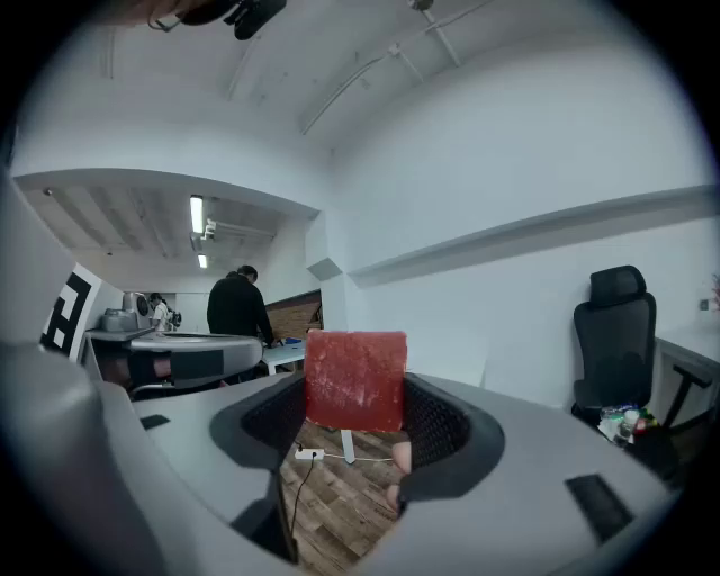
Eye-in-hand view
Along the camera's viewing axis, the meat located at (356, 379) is 3 inches out.
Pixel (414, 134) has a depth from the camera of 41 inches.
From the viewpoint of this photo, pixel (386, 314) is 56 inches away.
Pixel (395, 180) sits 47 inches from the camera.
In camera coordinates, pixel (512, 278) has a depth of 31 inches.
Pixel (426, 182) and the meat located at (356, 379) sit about 51 inches from each other.
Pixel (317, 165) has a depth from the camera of 64 inches.
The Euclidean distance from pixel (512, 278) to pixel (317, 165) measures 81 inches.
